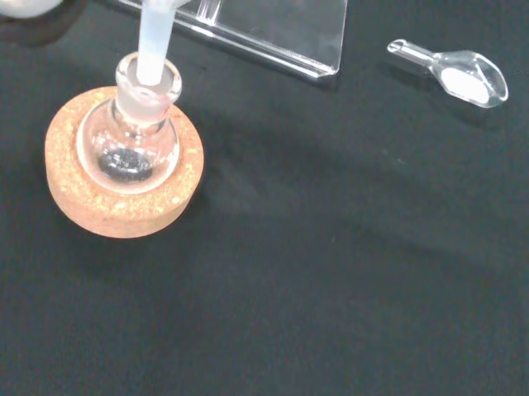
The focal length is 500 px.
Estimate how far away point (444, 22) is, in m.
0.443
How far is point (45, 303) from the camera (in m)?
0.244
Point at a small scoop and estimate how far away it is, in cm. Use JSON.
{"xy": [453, 70], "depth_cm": 40.5}
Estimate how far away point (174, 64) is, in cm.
32.7
